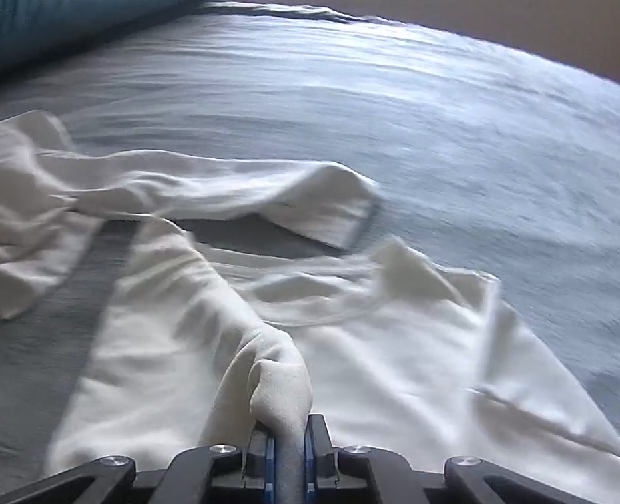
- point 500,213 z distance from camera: 46.7 centimetres.
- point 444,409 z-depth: 28.3 centimetres.
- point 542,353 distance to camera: 31.9 centimetres.
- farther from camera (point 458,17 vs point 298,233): Point 458,17.
